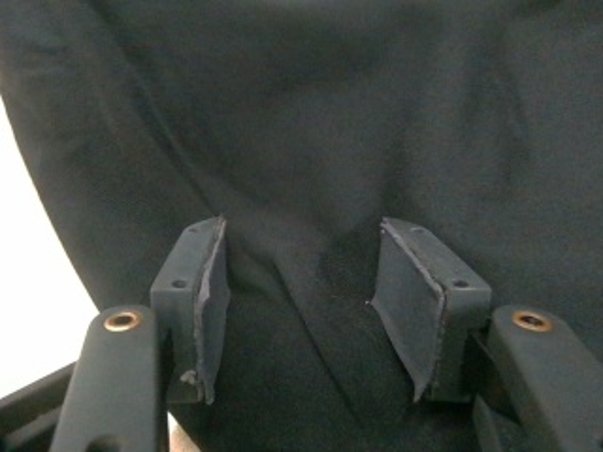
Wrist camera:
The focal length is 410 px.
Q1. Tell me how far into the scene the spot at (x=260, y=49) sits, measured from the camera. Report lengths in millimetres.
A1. approximately 138 millimetres

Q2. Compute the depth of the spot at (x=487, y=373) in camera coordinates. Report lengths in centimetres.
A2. approximately 7.0 centimetres

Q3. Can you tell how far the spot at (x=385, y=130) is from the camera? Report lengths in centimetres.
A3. approximately 13.0 centimetres

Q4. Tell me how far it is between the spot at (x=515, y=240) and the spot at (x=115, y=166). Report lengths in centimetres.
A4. approximately 11.7 centimetres

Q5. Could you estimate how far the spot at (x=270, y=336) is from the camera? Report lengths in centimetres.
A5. approximately 9.9 centimetres

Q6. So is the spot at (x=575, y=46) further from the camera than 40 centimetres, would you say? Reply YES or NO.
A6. NO

